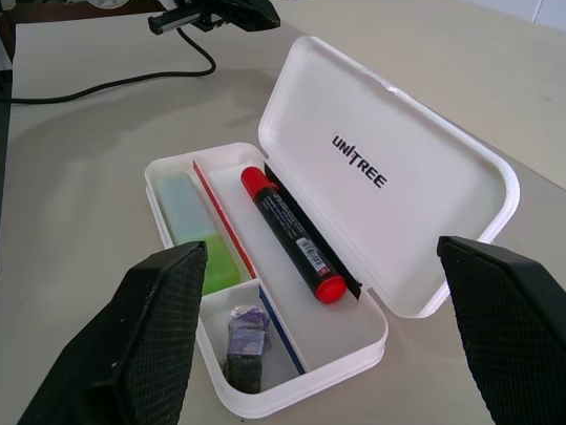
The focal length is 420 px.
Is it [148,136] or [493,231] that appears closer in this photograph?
[493,231]

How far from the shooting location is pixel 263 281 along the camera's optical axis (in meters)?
0.245

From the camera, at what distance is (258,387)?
18.7cm

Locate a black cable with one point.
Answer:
[100,87]

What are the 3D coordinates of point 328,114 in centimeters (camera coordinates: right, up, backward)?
(3.0, 6.4, -27.3)

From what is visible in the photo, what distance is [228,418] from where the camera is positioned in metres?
0.184

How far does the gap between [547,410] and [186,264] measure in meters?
0.069

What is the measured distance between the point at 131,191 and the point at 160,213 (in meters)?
0.054

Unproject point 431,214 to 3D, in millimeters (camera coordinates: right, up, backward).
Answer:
(72, -1, -201)

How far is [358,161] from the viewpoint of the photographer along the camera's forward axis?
24.8 centimetres

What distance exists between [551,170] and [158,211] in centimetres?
30.3

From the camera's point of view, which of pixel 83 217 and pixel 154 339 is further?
pixel 83 217

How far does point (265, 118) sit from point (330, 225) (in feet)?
0.365

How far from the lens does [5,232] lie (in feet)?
0.908

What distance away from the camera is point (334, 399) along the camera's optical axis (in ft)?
0.620

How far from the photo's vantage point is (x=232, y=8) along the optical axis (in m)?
0.345

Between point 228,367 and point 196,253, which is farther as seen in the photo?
point 228,367

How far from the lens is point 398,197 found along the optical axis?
22.1cm
